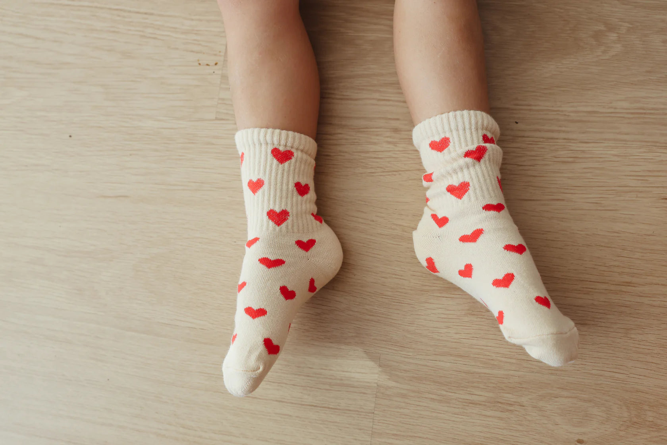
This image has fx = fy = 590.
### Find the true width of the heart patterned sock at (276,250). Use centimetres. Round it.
7 cm

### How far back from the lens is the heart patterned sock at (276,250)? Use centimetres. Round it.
40 cm

